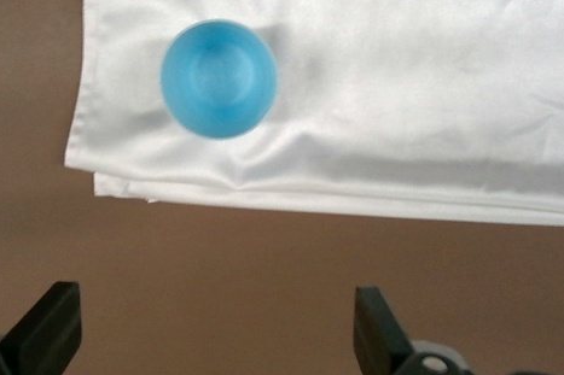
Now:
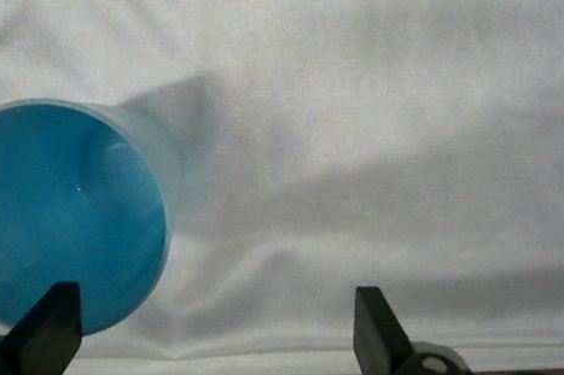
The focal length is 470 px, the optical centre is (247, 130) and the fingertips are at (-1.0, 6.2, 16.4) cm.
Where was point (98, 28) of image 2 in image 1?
out of view
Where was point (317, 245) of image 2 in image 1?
[326, 133]
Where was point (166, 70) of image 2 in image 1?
[255, 20]
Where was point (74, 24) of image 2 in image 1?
out of view
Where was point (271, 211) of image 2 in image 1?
[303, 110]
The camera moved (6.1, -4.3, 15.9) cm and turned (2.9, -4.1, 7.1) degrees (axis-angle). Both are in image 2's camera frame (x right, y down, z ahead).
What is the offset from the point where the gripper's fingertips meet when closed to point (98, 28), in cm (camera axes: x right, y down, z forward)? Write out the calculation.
Match in image 1: out of view, so can't triangulate
Depth ≈ 21.4 cm
Right of the camera = (x − centre x) × depth / focal length = (98 − 247) × 21.4 / 470 = -6.8 cm
Down from the camera = (y − centre y) × depth / focal length = (28 − 130) × 21.4 / 470 = -4.6 cm
From the fingertips = (right, down, depth) − fingertips = (-6.8, -4.6, 21.4) − (-1.0, 6.2, 16.4) = (-5.8, -10.8, 5.0) cm
Would closing now pinch that exact spot? no
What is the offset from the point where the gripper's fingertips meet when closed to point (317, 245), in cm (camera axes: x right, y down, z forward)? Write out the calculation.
Match in image 1: (326, 133)
Lens distortion: small
Without the rotation = (326, 133) rotated by (-2.9, 4.1, -7.1) degrees = (362, 145)
Shift in y = 145 − 245 = -100 px
Pixels from centre = 145 − 130 = 15 px
Depth = (focal length × move down − pixels from centre × move ahead) / shift = (470 × (-4.3) − 15 × 15.9) / (-100) = (-2021 − 238.5) / (-100) = -2259.5 / (-100) = 22.6 cm
Right of the camera = (x − centre x) × depth / focal length = (317 − 247) × 22.6 / 470 = 3.4 cm
Down from the camera = (y − centre y) × depth / focal length = (245 − 130) × 22.6 / 470 = 5.5 cm
From the fingertips = (right, down, depth) − fingertips = (3.4, 5.5, 22.6) − (-1.0, 6.2, 16.4) = (4.4, -0.7, 6.2) cm
Would closing now pinch that exact spot? no
